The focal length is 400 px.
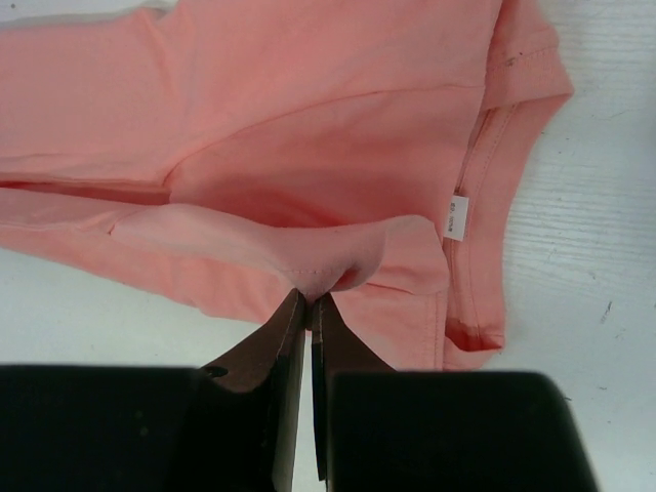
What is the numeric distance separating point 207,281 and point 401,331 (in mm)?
154

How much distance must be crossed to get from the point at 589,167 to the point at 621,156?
0.013 metres

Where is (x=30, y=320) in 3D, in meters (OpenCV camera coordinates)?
(-0.359, 0.082, 0.478)

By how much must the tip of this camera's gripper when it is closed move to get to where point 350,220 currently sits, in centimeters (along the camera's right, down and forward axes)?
(2.0, -3.6, 10.5)

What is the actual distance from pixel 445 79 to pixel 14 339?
1.969 feet

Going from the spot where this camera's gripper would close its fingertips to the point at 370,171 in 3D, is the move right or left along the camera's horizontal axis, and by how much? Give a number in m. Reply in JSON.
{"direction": "right", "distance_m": 0.031}

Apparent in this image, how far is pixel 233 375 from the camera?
71 millimetres

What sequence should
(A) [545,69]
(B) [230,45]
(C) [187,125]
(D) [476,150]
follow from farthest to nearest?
(C) [187,125], (B) [230,45], (D) [476,150], (A) [545,69]

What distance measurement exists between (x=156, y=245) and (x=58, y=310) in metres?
0.240

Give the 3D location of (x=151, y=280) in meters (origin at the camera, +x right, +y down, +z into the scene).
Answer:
(-0.150, 0.024, 0.339)

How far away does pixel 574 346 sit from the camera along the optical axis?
240 mm

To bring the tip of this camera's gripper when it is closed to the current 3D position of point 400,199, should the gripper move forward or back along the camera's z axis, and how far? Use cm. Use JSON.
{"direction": "forward", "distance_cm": 8.7}

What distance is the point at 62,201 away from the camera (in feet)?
1.116

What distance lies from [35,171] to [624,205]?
0.430m

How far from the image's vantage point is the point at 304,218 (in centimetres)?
26.6

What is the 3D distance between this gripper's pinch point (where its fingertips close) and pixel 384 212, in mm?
110

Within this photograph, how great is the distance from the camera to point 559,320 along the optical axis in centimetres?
23.6

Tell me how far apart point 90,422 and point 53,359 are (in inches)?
23.16

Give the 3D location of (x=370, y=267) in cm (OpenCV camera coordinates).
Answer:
(1.6, 0.6, 15.1)

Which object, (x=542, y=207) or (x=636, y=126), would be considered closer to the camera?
(x=636, y=126)

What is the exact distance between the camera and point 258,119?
0.247 metres

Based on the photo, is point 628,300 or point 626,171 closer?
point 626,171

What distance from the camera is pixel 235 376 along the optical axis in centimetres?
7.1

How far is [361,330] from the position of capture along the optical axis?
0.919 ft

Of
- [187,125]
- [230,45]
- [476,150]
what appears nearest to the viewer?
[476,150]

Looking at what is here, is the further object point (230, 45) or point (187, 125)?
point (187, 125)

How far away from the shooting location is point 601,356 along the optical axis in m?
0.236
